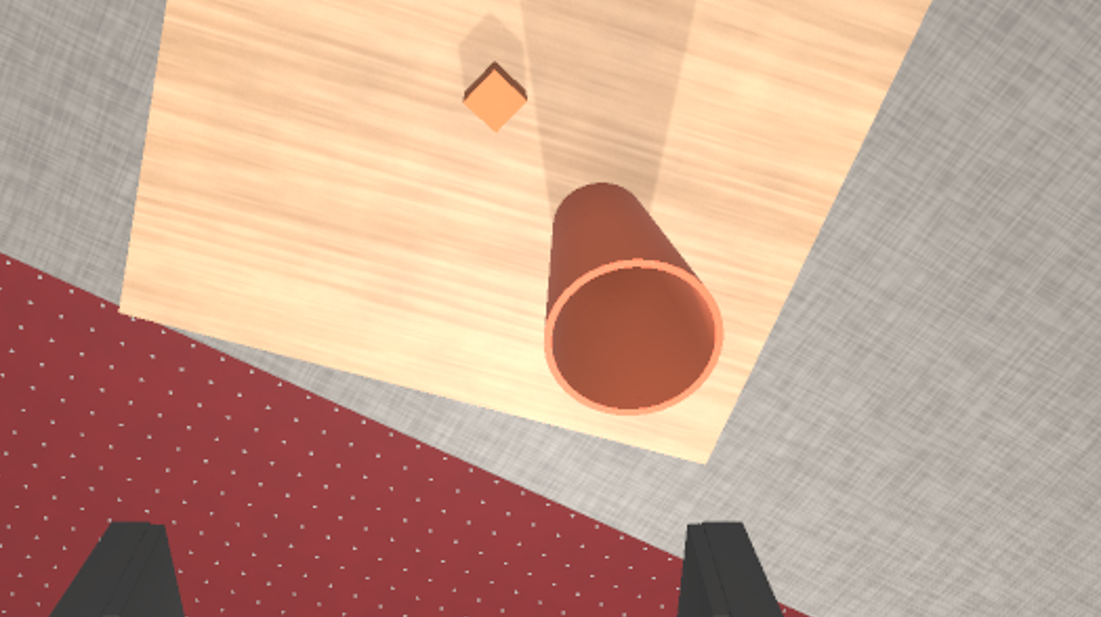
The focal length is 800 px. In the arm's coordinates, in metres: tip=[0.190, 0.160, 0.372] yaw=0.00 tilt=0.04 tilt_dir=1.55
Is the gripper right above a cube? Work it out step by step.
Cube: at (494, 97)
Spot straight below the gripper: (479, 92)
Gap right in the picture ≈ 0.007 m
Gap up in the picture ≈ -0.002 m
Picture right, in the arm's axes = (cos(yaw), sin(yaw)) = (cos(0.00), sin(0.00)) = (1.000, 0.000)
Picture up, in the arm's axes = (-sin(yaw), cos(yaw)) = (0.000, 1.000)
Move = gap right · picture right + gap up · picture up = 0.007 · (1.000, 0.000) + (-0.002) · (0.000, 1.000) = (0.007, -0.002) m
Goal = tip + move = (0.190, 0.160) + (0.007, -0.002) = (0.197, 0.158) m
Length of the move = √(0.007² + (-0.002)²) = 0.007 m
Lined up (within 0.02 m)? 0.007 < 0.02, so yes
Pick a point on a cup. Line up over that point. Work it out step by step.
Cup: at (625, 315)
Spot straight below the gripper: (479, 92)
Gap right in the picture ≈ 0.068 m
Gap up in the picture ≈ -0.098 m
Picture right, in the arm's axes = (cos(yaw), sin(yaw)) = (cos(0.00), sin(0.00)) = (1.000, 0.000)
Picture up, in the arm's axes = (-sin(yaw), cos(yaw)) = (0.000, 1.000)
Move = gap right · picture right + gap up · picture up = 0.068 · (1.000, 0.000) + (-0.098) · (0.000, 1.000) = (0.068, -0.098) m
Goal = tip + move = (0.190, 0.160) + (0.068, -0.098) = (0.258, 0.062) m
Length of the move = √(0.068² + (-0.098)²) = 0.119 m
Lined up before the move (within 0.02 m)? 0.119 ≥ 0.02, so no
